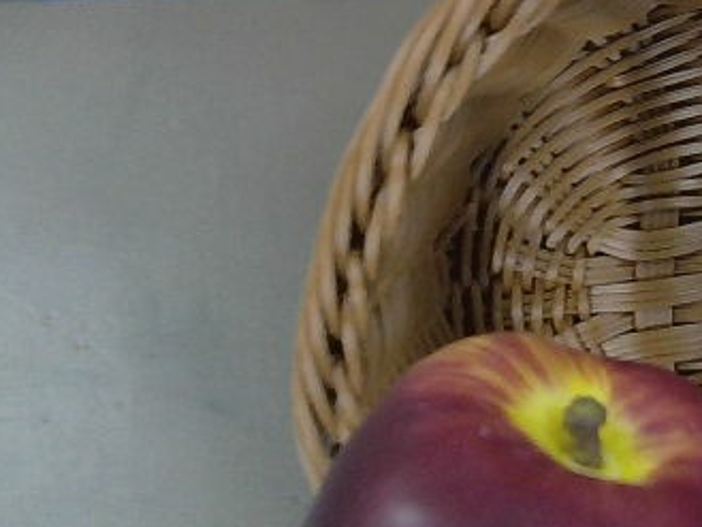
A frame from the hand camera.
(1) Quick one: pixel [308, 124] nearer the lens than pixel [297, 419]?
(1) Yes
(2) No
Solution: (2)
(2) does pixel [402, 295] exceed 60 centimetres in distance from the camera
(1) No
(2) Yes
Solution: (1)
(3) distance camera pixel [71, 483]
(1) 31.0 centimetres
(2) 65.7 centimetres
Solution: (1)
(4) which is deeper pixel [496, 406] or pixel [393, 312]
(1) pixel [393, 312]
(2) pixel [496, 406]
Solution: (1)
(5) Give the depth of pixel [338, 496] relative to the camera.
(1) 14.8 centimetres
(2) 9.2 centimetres
Solution: (1)
(6) Tell me the distance between pixel [71, 483] and pixel [338, 496].
(1) 18.4 centimetres
(2) 41.0 centimetres
(3) 61.2 centimetres
(4) 27.4 centimetres
Solution: (1)
